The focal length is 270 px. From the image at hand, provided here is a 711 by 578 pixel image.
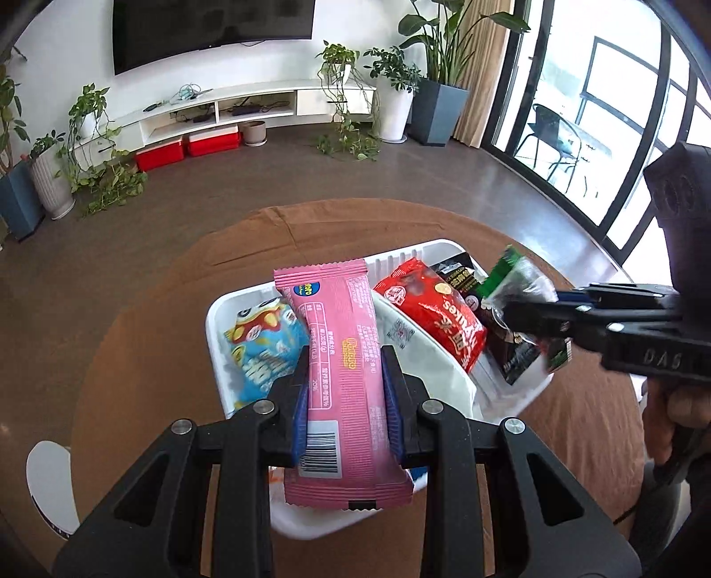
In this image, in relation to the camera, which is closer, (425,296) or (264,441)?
(264,441)

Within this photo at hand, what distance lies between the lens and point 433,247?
0.334 meters

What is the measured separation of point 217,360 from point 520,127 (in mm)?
3212

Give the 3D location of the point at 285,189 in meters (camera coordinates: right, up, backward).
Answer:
(-0.328, 0.506, -1.345)

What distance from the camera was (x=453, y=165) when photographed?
1901mm

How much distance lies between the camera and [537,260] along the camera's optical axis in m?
0.402

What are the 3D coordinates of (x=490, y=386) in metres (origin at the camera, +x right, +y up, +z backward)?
(0.149, -0.105, -0.247)

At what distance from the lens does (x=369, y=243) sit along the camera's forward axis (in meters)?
0.373

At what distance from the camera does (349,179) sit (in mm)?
1480

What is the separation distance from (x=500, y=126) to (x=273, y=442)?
327.3cm

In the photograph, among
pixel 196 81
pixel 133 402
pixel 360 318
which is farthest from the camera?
pixel 196 81

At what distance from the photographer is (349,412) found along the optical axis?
9.4cm

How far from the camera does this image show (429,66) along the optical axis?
5.428ft

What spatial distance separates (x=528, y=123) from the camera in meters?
2.022

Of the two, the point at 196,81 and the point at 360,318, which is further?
the point at 196,81

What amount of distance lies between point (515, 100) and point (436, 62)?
1.130 m

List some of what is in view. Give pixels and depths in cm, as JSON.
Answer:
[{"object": "blue-and-white bag", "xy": [262, 351], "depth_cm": 19.7}, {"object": "white tray", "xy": [217, 311], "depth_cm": 24.2}, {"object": "pink snack bar", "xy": [342, 355], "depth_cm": 11.0}, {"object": "red bag", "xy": [440, 320], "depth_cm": 23.7}]

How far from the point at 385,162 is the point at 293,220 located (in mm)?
1545
